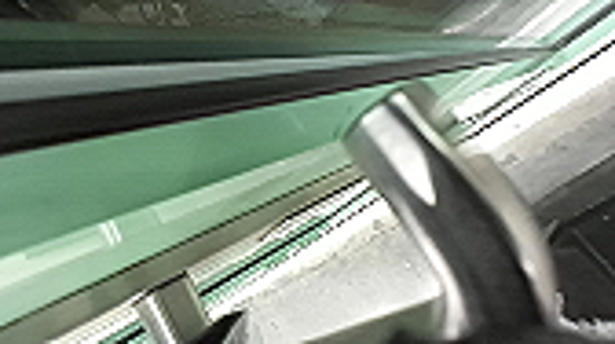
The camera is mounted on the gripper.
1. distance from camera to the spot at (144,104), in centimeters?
9.0
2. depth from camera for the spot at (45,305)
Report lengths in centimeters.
13.3
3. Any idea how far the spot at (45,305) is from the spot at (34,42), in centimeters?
10.9
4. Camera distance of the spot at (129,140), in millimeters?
89
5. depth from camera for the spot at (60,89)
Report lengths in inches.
3.1
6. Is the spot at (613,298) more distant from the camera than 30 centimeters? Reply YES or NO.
YES
